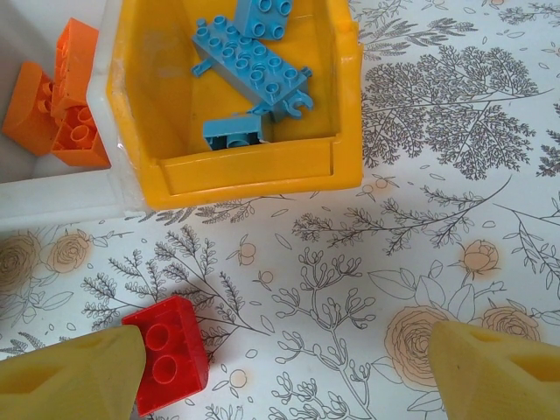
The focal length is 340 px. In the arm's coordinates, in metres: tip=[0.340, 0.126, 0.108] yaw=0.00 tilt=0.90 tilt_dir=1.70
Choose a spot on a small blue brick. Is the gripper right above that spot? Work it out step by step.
Small blue brick: at (261, 19)
Going straight down, the gripper lands at: (315, 355)
Gap right in the picture ≈ -0.021 m
Gap up in the picture ≈ 0.206 m
Picture right, in the arm's axes = (cos(yaw), sin(yaw)) = (cos(0.00), sin(0.00)) = (1.000, 0.000)
Picture up, in the arm's axes = (-sin(yaw), cos(yaw)) = (0.000, 1.000)
Move = gap right · picture right + gap up · picture up = -0.021 · (1.000, 0.000) + 0.206 · (0.000, 1.000) = (-0.021, 0.206) m
Goal = tip + move = (0.340, 0.126) + (-0.021, 0.206) = (0.319, 0.332) m
Length of the move = √((-0.021)² + 0.206²) = 0.207 m
Lined up (within 0.02 m)? 0.207 ≥ 0.02, so no
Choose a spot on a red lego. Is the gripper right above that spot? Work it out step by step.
Red lego: at (176, 372)
Going straight down, the gripper lands at: (315, 355)
Gap right in the picture ≈ -0.065 m
Gap up in the picture ≈ -0.008 m
Picture right, in the arm's axes = (cos(yaw), sin(yaw)) = (cos(0.00), sin(0.00)) = (1.000, 0.000)
Picture up, in the arm's axes = (-sin(yaw), cos(yaw)) = (0.000, 1.000)
Move = gap right · picture right + gap up · picture up = -0.065 · (1.000, 0.000) + (-0.008) · (0.000, 1.000) = (-0.065, -0.008) m
Goal = tip + move = (0.340, 0.126) + (-0.065, -0.008) = (0.275, 0.118) m
Length of the move = √((-0.065)² + (-0.008)²) = 0.065 m
Lined up (within 0.02 m)? 0.065 ≥ 0.02, so no
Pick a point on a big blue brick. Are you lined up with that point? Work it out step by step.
Big blue brick: at (259, 74)
Going straight down, the gripper lands at: (315, 355)
Gap right in the picture ≈ -0.026 m
Gap up in the picture ≈ 0.172 m
Picture right, in the arm's axes = (cos(yaw), sin(yaw)) = (cos(0.00), sin(0.00)) = (1.000, 0.000)
Picture up, in the arm's axes = (-sin(yaw), cos(yaw)) = (0.000, 1.000)
Move = gap right · picture right + gap up · picture up = -0.026 · (1.000, 0.000) + 0.172 · (0.000, 1.000) = (-0.026, 0.172) m
Goal = tip + move = (0.340, 0.126) + (-0.026, 0.172) = (0.314, 0.298) m
Length of the move = √((-0.026)² + 0.172²) = 0.174 m
Lined up (within 0.02 m)? 0.174 ≥ 0.02, so no
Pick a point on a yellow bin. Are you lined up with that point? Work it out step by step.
Yellow bin: at (162, 105)
Going straight down, the gripper lands at: (315, 355)
Gap right in the picture ≈ -0.079 m
Gap up in the picture ≈ 0.136 m
Picture right, in the arm's axes = (cos(yaw), sin(yaw)) = (cos(0.00), sin(0.00)) = (1.000, 0.000)
Picture up, in the arm's axes = (-sin(yaw), cos(yaw)) = (0.000, 1.000)
Move = gap right · picture right + gap up · picture up = -0.079 · (1.000, 0.000) + 0.136 · (0.000, 1.000) = (-0.079, 0.136) m
Goal = tip + move = (0.340, 0.126) + (-0.079, 0.136) = (0.261, 0.262) m
Length of the move = √((-0.079)² + 0.136²) = 0.157 m
Lined up (within 0.02 m)? 0.157 ≥ 0.02, so no
